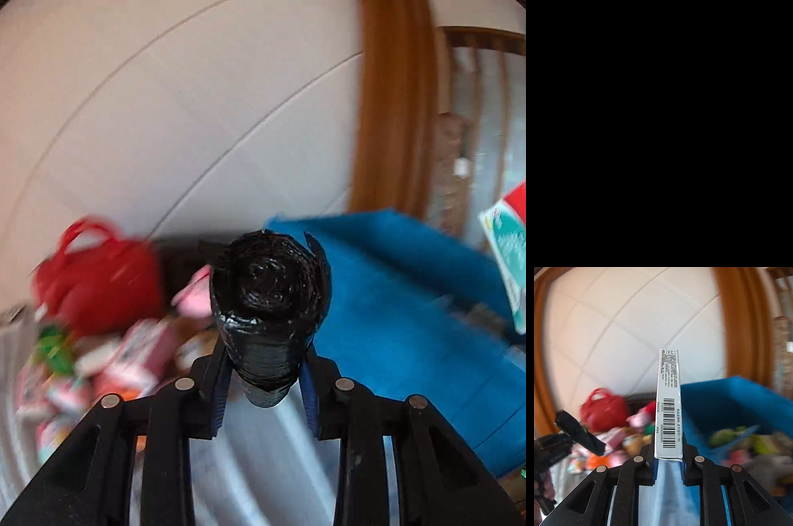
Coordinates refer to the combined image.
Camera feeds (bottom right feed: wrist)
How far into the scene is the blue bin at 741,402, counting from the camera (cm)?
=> 51.3
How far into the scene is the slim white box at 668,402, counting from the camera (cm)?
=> 9.4
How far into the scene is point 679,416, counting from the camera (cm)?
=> 8.7
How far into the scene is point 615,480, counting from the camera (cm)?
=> 6.0
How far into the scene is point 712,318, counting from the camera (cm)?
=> 71.7
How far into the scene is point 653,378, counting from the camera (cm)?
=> 83.4
